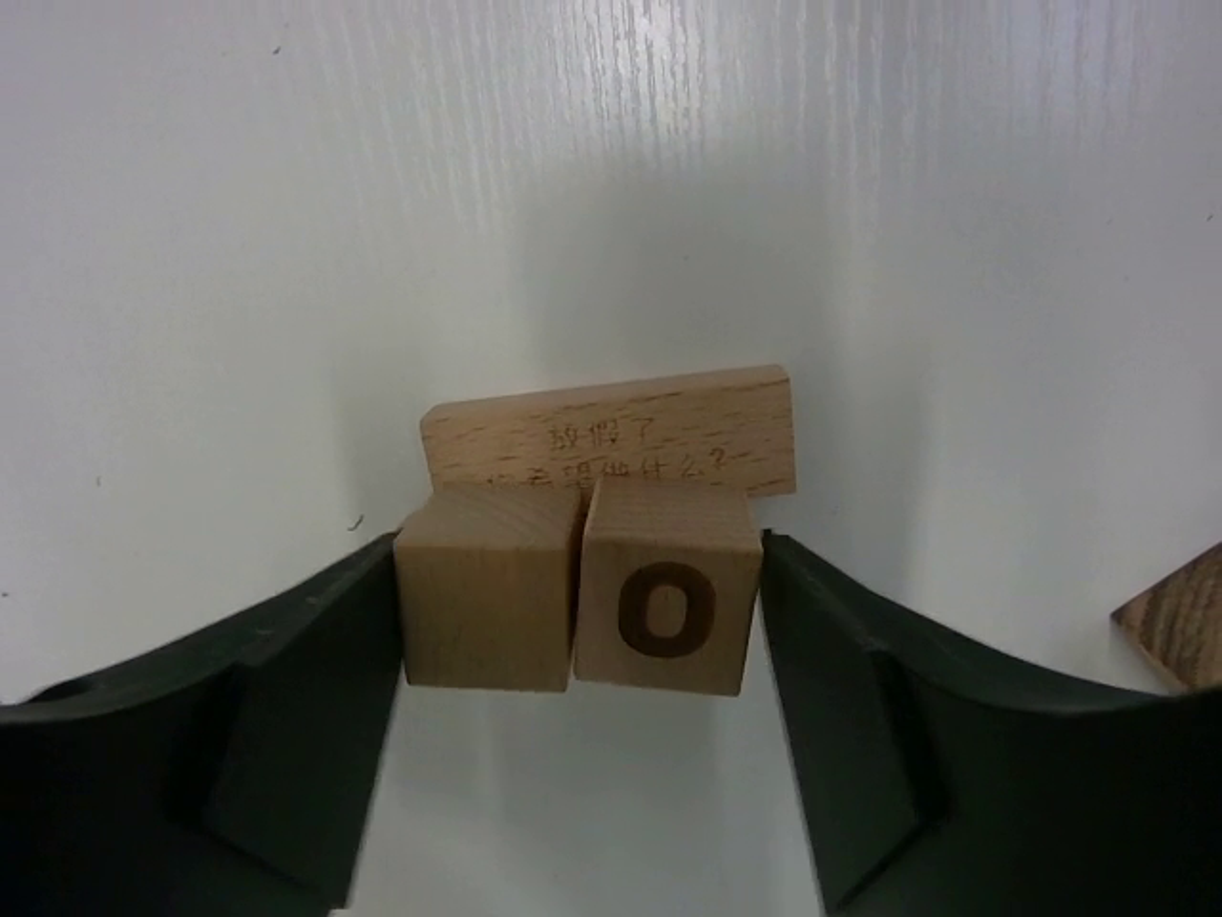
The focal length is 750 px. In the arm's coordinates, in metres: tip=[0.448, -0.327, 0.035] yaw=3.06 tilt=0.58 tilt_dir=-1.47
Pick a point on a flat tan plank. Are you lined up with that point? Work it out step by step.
Flat tan plank: pixel (611, 436)
Going straight down, the gripper lands at: (584, 552)
Offset right in the picture ≈ 0.005 m
Offset up in the picture ≈ 0.022 m
Picture right, in the arm's axes = (cos(yaw), sin(yaw)) = (cos(3.06), sin(3.06)) = (-0.997, 0.082)
Picture up, in the arm's axes = (-sin(yaw), cos(yaw)) = (-0.082, -0.997)
Move = offset right * picture right + offset up * picture up = 0.005 * (-0.997, 0.082) + 0.022 * (-0.082, -0.997) = (-0.007, -0.022) m
Target = tip + move = (0.448, -0.327) + (-0.007, -0.022) = (0.441, -0.349) m
Length of the move = sqrt((-0.007)^2 + (-0.022)^2) = 0.023 m
Lined up (within 0.02 m)? 0.023 >= 0.02, so no
